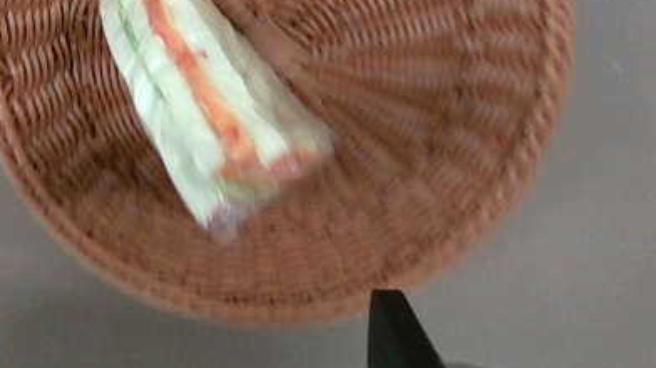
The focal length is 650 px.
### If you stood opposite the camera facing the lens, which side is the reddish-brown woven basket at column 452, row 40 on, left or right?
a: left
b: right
a: left

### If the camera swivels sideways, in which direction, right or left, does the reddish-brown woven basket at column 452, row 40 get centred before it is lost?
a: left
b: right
b: right

